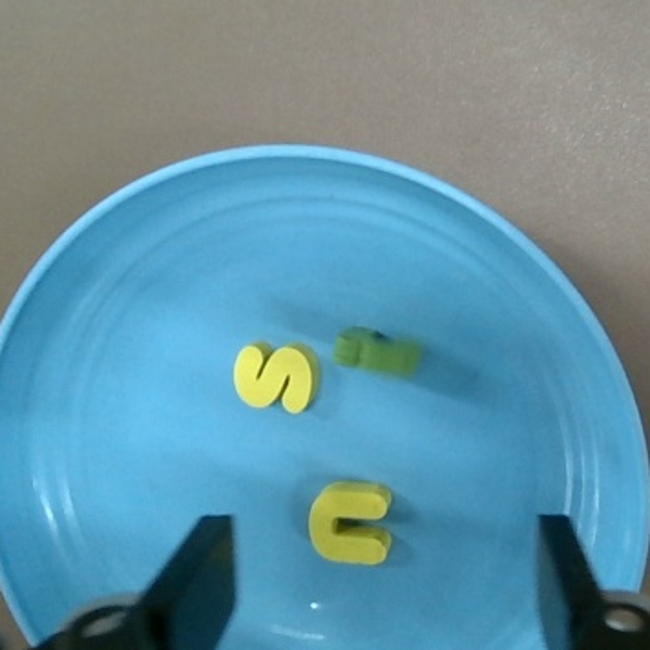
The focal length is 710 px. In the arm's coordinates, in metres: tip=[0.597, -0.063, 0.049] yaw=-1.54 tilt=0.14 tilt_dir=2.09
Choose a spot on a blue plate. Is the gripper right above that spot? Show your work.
Blue plate: at (117, 433)
Where the gripper would land: (415, 457)
Gap right in the picture ≈ -0.094 m
Gap up in the picture ≈ 0.006 m
Picture right, in the arm's axes = (cos(yaw), sin(yaw)) = (cos(-1.54), sin(-1.54)) = (0.031, -1.000)
Picture up, in the arm's axes = (-sin(yaw), cos(yaw)) = (1.000, 0.031)
Move = gap right × picture right + gap up × picture up = -0.094 × (0.031, -1.000) + 0.006 × (1.000, 0.031) = (0.003, 0.094) m
Target = tip + move = (0.597, -0.063) + (0.003, 0.094) = (0.600, 0.031) m
Length of the move = √(0.003² + 0.094²) = 0.094 m
Lined up (within 0.02 m)? 0.094 ≥ 0.02, so no
